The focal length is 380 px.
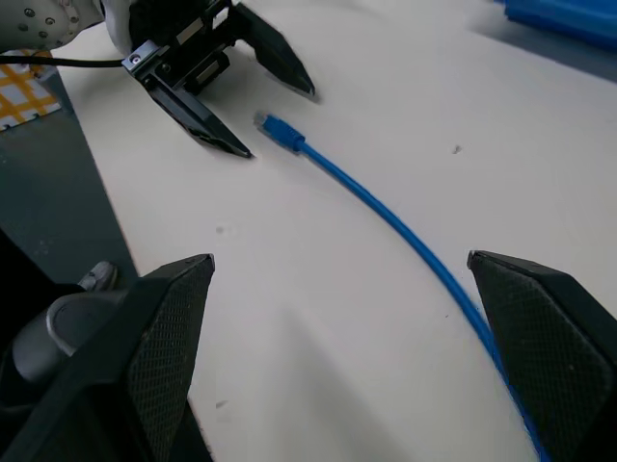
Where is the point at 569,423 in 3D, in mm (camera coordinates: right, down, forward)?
(45, 33, 64)

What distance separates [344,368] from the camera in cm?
15.3

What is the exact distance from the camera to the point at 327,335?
6.37 inches

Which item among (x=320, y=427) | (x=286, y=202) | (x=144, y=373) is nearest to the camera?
(x=144, y=373)

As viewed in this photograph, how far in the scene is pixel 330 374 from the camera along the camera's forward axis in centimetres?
15.3

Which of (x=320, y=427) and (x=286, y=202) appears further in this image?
(x=286, y=202)

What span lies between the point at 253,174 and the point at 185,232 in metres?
0.049

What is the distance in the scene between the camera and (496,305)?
0.298 feet

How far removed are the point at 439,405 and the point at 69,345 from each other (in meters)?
0.283

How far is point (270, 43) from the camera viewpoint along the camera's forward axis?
23.1cm

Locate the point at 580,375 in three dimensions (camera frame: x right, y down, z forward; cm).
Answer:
(4.5, 2.4, 6.2)

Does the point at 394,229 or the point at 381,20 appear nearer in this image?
the point at 394,229

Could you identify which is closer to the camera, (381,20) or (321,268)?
(321,268)

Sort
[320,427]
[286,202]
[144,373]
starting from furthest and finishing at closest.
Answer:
1. [286,202]
2. [320,427]
3. [144,373]

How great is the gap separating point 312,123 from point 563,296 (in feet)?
0.595

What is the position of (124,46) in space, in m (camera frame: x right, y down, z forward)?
(-0.107, -0.110, 0.225)

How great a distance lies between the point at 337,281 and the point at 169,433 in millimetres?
113

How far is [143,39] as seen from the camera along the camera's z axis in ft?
0.730

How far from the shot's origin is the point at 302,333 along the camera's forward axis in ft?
0.539

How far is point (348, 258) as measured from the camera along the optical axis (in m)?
0.179

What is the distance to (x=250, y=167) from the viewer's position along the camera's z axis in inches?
8.67

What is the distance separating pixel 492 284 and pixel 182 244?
15.6 centimetres

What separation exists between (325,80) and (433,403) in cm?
19.7
